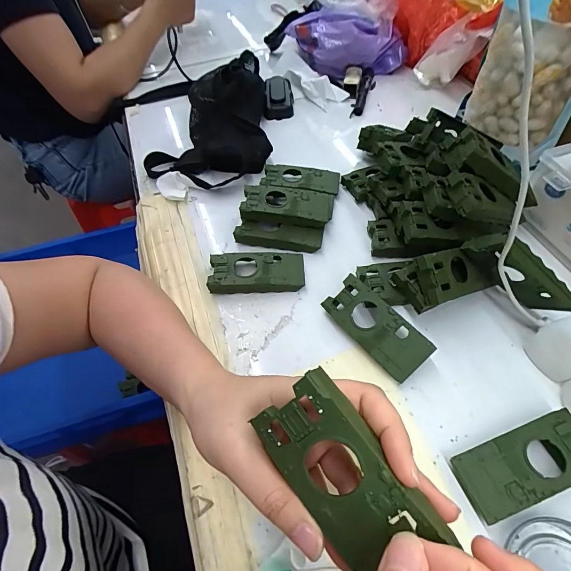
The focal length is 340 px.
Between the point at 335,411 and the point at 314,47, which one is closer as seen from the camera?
the point at 335,411

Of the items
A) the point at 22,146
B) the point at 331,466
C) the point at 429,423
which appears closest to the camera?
the point at 331,466

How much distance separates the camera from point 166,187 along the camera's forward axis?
48.2cm

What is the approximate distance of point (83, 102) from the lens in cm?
60.7

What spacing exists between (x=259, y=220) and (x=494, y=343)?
0.283 metres

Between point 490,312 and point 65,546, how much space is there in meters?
0.412

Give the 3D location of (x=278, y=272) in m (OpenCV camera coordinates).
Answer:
(-0.008, -0.014, 0.374)

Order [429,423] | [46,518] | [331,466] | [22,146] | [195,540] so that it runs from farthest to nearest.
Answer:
[22,146]
[429,423]
[195,540]
[46,518]
[331,466]

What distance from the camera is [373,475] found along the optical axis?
153 mm

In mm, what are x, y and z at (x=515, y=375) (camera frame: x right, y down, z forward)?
(212, 83, 314)

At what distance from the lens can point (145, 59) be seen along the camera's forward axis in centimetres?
69.4

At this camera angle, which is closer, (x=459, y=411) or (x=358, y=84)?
(x=459, y=411)

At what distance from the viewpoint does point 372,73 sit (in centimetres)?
62.6

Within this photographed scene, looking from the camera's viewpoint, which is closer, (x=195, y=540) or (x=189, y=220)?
(x=195, y=540)

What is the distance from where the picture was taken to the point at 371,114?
1.927 ft

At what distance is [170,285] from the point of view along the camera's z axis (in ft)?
1.237

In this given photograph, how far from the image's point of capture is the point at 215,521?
0.849 feet

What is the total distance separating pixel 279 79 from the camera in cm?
59.6

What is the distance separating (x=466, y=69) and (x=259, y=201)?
49.3cm

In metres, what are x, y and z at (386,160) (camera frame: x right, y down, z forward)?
(0.120, -0.148, 0.403)

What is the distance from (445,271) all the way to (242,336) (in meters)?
0.203

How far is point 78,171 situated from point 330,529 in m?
0.924

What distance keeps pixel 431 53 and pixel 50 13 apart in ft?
2.056
